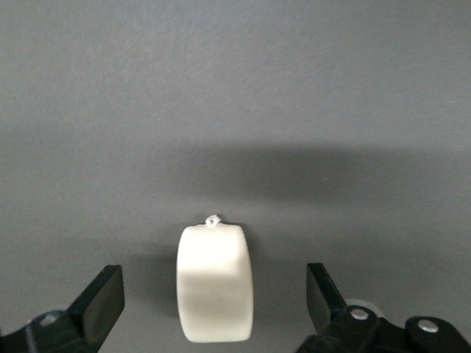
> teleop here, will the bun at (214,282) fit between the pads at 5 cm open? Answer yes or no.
Yes
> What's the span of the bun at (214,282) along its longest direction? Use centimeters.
Roughly 6.5 cm.
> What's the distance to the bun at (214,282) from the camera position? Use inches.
Somewhere near 6.1 in.
